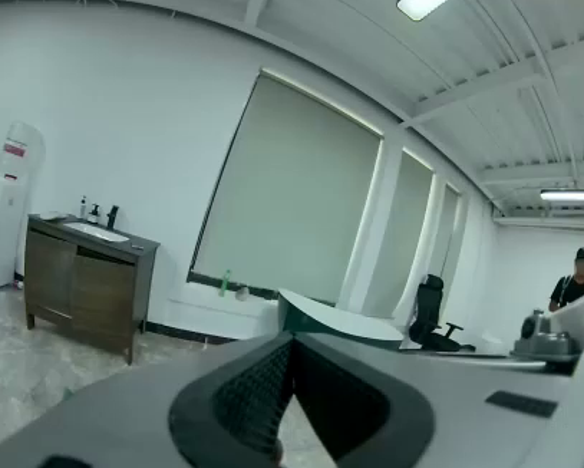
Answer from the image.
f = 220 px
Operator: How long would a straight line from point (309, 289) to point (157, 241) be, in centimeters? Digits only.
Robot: 150
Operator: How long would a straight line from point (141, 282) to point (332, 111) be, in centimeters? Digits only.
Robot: 238
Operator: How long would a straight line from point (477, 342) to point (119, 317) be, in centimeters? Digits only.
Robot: 529
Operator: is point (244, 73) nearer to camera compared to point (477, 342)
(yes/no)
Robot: Yes.
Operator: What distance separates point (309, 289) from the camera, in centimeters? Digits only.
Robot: 223
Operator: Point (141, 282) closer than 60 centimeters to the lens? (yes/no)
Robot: No.
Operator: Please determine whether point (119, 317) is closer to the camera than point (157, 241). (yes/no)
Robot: Yes.
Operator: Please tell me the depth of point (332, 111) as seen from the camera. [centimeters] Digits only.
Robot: 215
